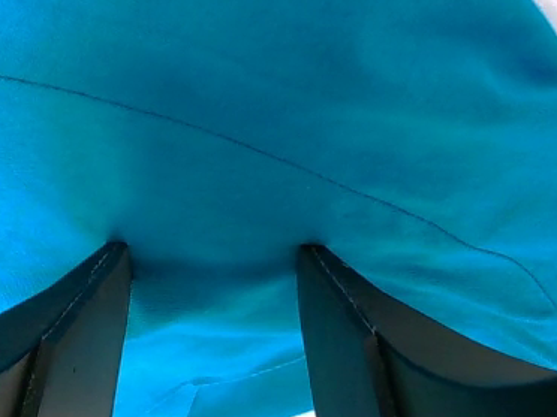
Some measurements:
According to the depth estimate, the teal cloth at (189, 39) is 4.0 inches from the camera.
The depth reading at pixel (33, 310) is 3.7 inches.
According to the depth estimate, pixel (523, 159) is 5.1 inches from the camera.
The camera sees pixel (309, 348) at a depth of 5.3 inches.
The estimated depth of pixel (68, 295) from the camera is 4.0 inches.
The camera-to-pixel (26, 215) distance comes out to 5.3 inches.
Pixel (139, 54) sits 4.1 inches from the camera.
